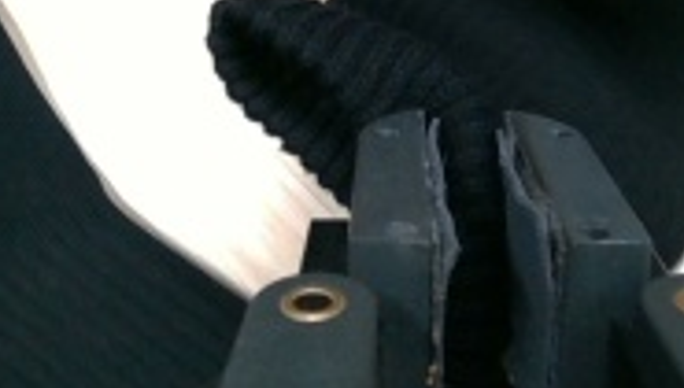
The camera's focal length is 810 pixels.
the point at 201,31 camera range	0.164 meters
camera range to the point at 541,57	0.143 meters
camera range to the point at 242,90	0.133 meters
range to the point at 249,216	0.150 meters
dist the point at 471,297 to the point at 242,90	0.058 meters
sensor-to-point at 471,297 distance	0.093 meters
real distance the point at 475,197 to the point at 249,216	0.064 meters
distance from camera to the point at 475,197	0.096 meters
